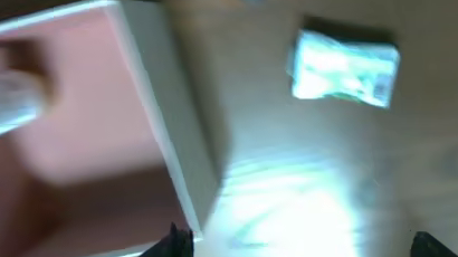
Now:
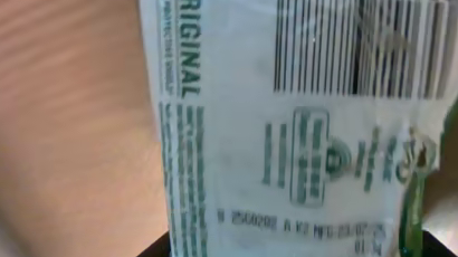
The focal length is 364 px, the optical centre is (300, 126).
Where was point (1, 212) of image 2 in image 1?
[206, 136]
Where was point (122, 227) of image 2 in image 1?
[255, 137]
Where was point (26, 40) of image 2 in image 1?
[242, 73]
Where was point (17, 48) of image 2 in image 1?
[238, 76]
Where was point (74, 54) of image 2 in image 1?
[256, 77]
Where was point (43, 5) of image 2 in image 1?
[251, 64]
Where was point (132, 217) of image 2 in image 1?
[260, 133]
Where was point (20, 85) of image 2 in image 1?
[235, 87]
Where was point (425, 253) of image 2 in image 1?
on the gripper
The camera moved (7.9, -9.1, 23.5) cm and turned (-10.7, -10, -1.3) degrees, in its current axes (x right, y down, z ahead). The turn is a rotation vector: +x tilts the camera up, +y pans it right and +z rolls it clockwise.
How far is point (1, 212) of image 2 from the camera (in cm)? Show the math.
Same point in image 1: (206, 136)
Lens distortion: small
With the camera's turn undone = (206, 136) rotated by (10.7, 10, 1.3) degrees = (271, 67)
Disparity in x = 271 - 1 = 270 px
Pixels from centre = 271 - 300 = -29 px
Depth = (focal length * move right - pixels from centre * move ahead) / disparity = (364 * 7.9 - (-29) * 23.5) / 270 = (2875.6 - (-681.5)) / 270 = 3557.1 / 270 = 13.2 cm
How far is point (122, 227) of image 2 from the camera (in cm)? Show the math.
Same point in image 1: (255, 137)
Lens distortion: small
With the camera's turn undone = (255, 137) rotated by (10.7, 10, 1.3) degrees = (319, 68)
Disparity in x = 319 - 122 = 197 px
Pixels from centre = 319 - 300 = 19 px
Depth = (focal length * move right - pixels from centre * move ahead) / disparity = (364 * 7.9 - 19 * 23.5) / 197 = (2875.6 - 446.5) / 197 = 2429.1 / 197 = 12.3 cm
